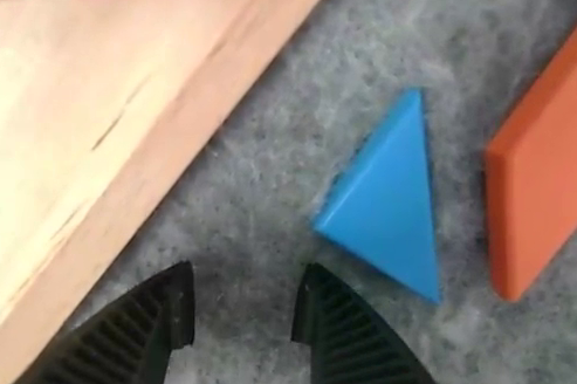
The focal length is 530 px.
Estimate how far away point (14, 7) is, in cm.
10.0
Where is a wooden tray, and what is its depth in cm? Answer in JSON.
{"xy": [22, 128], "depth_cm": 10.6}
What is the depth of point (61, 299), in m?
0.109
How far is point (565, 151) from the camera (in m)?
0.107
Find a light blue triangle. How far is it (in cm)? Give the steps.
Pixel: (376, 214)
Edge pixels: (326, 204), (429, 195)
Apparent span = √((429 - 326)² + (204 - 195)²) = 103 px
Physical span ≈ 2.1 cm
Depth = focal length × physical span / apparent span = 530 × 2.1 / 103 = 10.8 cm
